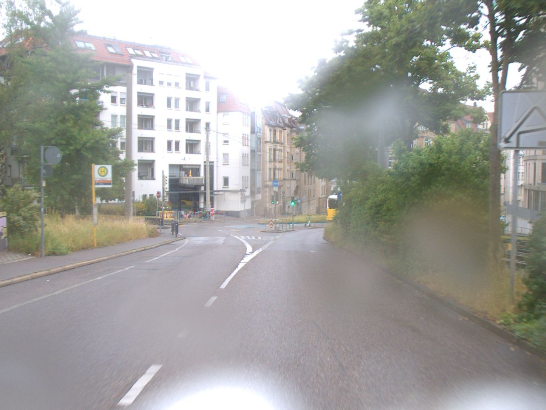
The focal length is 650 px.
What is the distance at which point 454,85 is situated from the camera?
836 inches

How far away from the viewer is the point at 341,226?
4038cm

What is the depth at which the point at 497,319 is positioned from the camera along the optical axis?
9224 mm

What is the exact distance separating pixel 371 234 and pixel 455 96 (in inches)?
222

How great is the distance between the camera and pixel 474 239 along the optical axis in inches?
553

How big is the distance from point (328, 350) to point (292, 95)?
24684 mm

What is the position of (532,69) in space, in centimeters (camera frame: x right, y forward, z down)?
(496, 1217, -246)

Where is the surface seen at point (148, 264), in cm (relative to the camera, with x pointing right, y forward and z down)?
(-408, 2132, 185)

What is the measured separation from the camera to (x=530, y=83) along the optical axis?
40.0 ft

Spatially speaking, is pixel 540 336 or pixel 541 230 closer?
pixel 540 336

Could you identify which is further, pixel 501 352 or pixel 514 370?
pixel 501 352

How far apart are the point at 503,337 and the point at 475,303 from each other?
192 centimetres

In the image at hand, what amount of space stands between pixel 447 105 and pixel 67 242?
1514 centimetres

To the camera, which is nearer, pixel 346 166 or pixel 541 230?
pixel 541 230

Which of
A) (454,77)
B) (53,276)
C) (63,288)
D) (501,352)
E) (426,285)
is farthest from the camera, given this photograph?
(454,77)

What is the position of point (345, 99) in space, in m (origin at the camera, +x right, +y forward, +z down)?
(2.32, 20.52, -3.20)

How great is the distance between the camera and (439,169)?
48.8 feet

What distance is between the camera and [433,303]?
38.5 feet

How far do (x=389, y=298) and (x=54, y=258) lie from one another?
46.4ft

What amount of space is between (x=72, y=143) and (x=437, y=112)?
69.9ft

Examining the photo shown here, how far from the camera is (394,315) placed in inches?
414

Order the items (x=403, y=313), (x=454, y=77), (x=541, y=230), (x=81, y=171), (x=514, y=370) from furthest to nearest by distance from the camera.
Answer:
(x=81, y=171)
(x=454, y=77)
(x=403, y=313)
(x=541, y=230)
(x=514, y=370)

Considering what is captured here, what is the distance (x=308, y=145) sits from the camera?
133 ft
